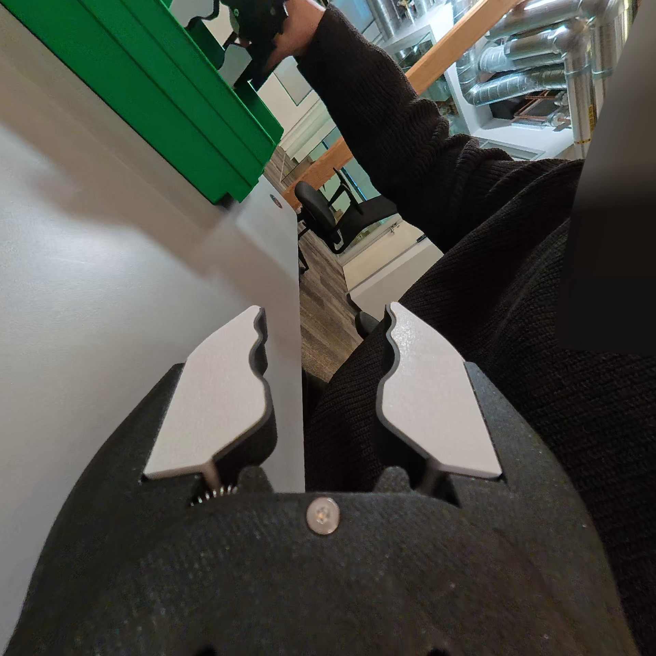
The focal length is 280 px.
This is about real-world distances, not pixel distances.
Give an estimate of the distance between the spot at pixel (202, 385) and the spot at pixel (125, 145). 29.2 centimeters
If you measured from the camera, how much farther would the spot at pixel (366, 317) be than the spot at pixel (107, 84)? 31.8 centimeters
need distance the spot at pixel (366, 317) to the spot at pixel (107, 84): 47.1 centimeters
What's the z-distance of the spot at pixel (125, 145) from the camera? 25.3 centimeters
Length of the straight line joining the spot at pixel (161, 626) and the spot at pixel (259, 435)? 3.5 centimeters
